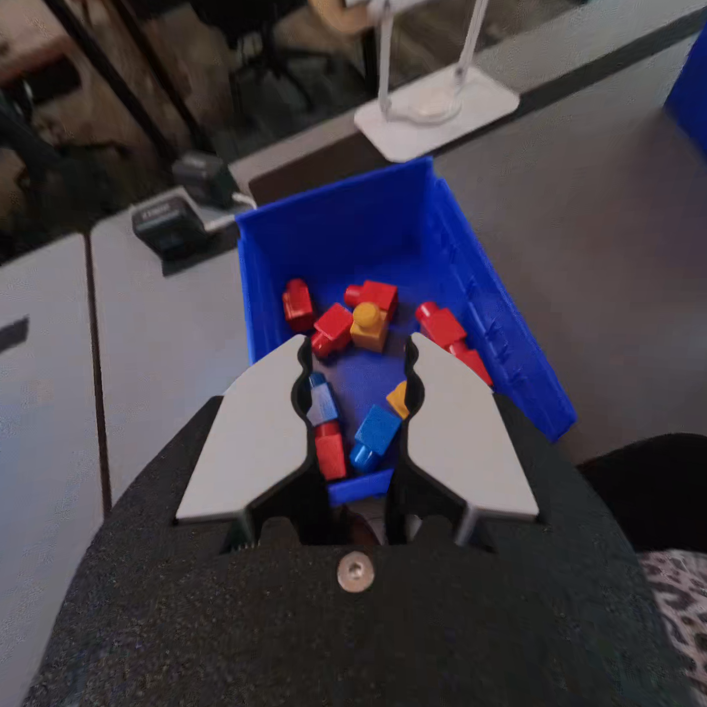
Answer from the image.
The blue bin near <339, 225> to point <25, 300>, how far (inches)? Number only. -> 20
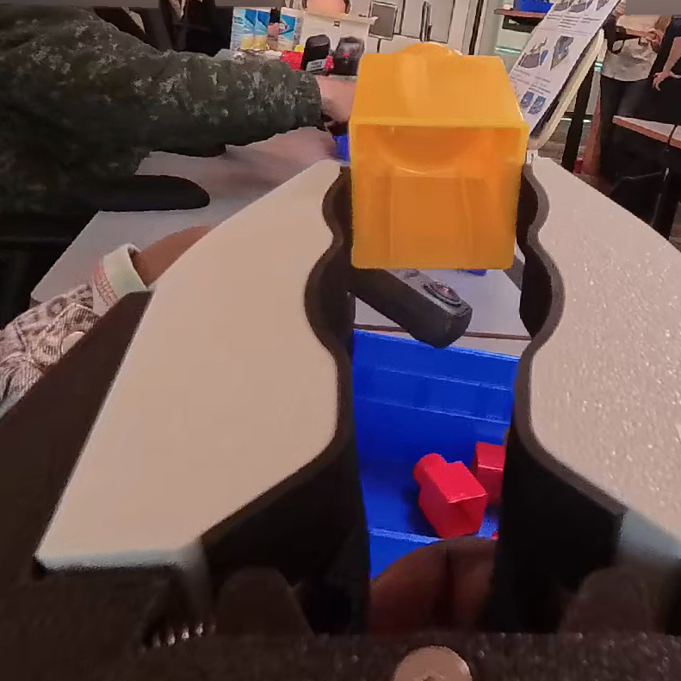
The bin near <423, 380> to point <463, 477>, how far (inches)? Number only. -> 3
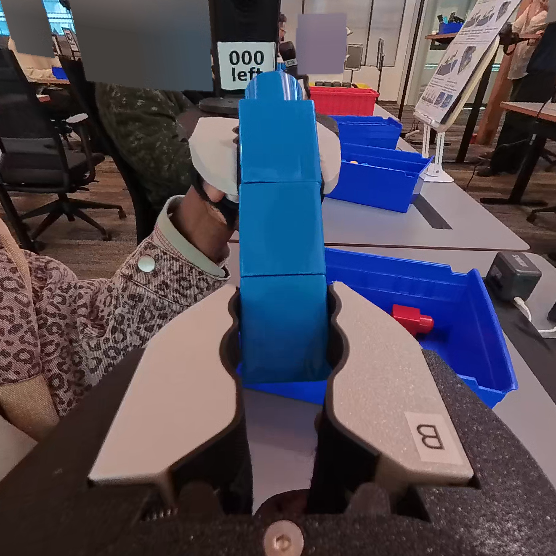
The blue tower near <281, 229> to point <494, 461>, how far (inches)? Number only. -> 4
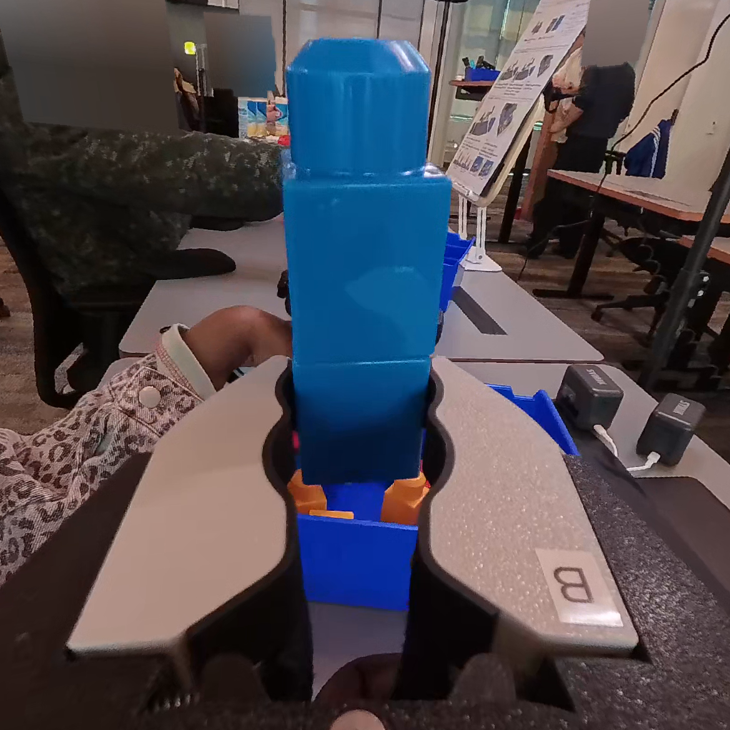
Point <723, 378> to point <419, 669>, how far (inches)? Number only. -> 107
